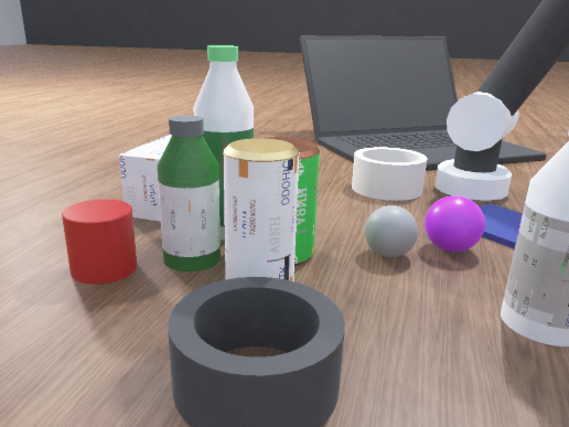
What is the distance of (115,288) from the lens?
16.57 inches

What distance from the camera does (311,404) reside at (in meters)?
0.27

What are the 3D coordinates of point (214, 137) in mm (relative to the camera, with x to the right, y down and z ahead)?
(-69, -74, 486)

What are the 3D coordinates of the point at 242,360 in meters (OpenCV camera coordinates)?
(-0.022, 0.078, 0.261)

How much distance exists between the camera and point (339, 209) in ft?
2.05

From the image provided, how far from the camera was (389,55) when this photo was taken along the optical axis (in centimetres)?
104.3

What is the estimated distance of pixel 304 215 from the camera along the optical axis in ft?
1.49

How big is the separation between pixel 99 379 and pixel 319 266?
0.748 feet

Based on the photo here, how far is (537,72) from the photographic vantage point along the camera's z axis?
1.984ft

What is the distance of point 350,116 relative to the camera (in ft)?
3.25

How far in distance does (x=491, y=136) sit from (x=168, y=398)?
1.684 feet

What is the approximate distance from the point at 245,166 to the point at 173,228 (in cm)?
14.2

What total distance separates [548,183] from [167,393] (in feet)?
0.94

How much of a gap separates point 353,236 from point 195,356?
12.25 inches

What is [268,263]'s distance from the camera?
353mm

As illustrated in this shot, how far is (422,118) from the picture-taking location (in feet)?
3.43

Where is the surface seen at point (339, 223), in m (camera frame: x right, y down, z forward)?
(0.063, 0.012, 0.579)

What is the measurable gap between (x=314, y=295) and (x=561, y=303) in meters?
0.18
